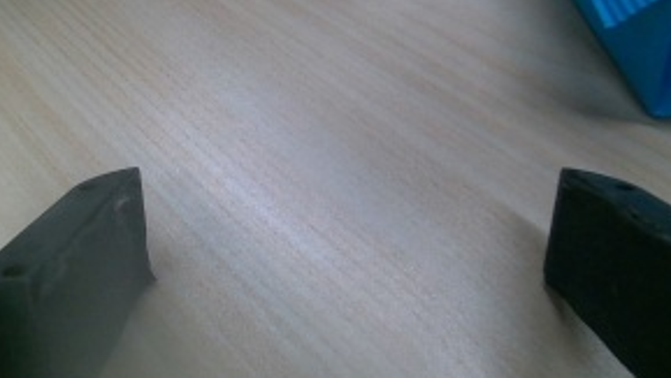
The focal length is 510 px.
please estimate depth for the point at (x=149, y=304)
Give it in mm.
98
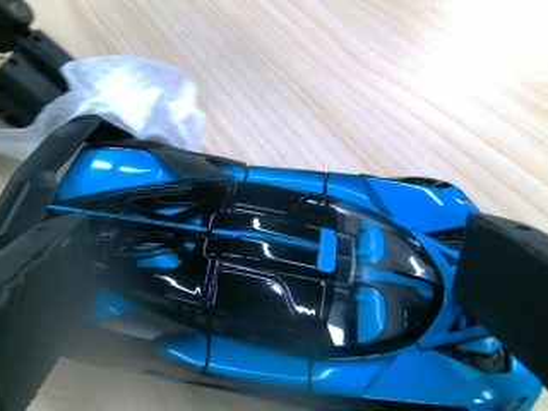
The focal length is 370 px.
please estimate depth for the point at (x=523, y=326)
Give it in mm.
72
